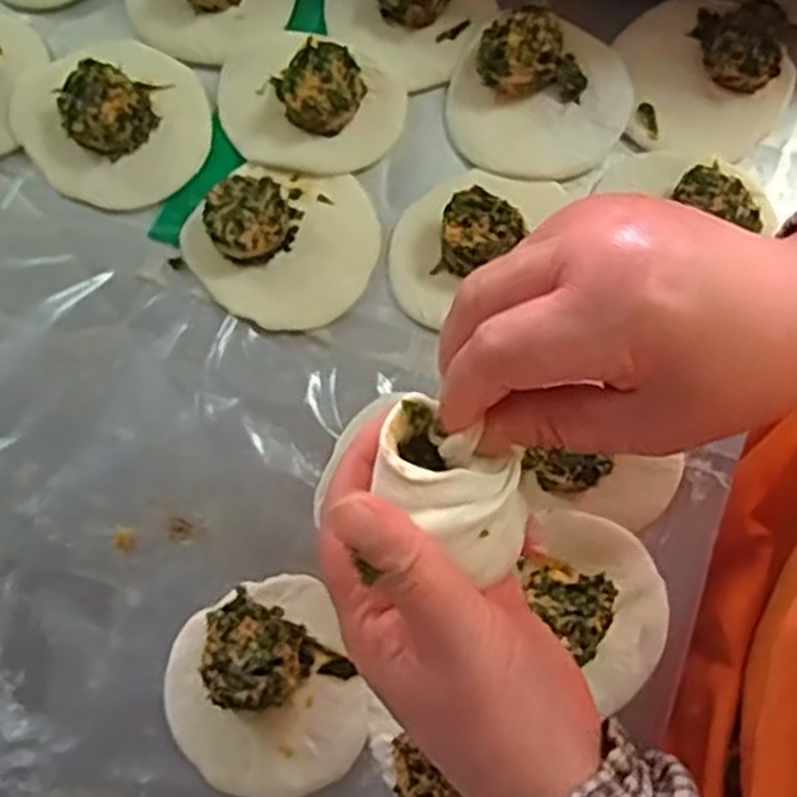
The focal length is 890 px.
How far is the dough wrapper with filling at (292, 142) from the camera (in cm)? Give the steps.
Opposite edges: (216, 102), (408, 102)
Actual size ≈ 9.6 cm
Size in the image = 408 - 216 = 192 px
Distance = focal length * actual size / size in the image = 890 * 9.6 / 192 = 44.5 cm
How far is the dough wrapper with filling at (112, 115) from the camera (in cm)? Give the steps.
Opposite edges: (9, 123), (211, 123)
Actual size ≈ 10.2 cm
Size in the image = 211 - 9 = 202 px
Distance = focal length * actual size / size in the image = 890 * 10.2 / 202 = 44.9 cm
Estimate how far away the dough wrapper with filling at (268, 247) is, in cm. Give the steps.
Opposite edges: (179, 247), (381, 247)
Actual size ≈ 9.9 cm
Size in the image = 381 - 179 = 202 px
Distance = focal length * actual size / size in the image = 890 * 9.9 / 202 = 43.6 cm
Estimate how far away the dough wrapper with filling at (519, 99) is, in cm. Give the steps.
Opposite edges: (446, 94), (634, 94)
Actual size ≈ 9.4 cm
Size in the image = 634 - 446 = 188 px
Distance = focal length * actual size / size in the image = 890 * 9.4 / 188 = 44.5 cm
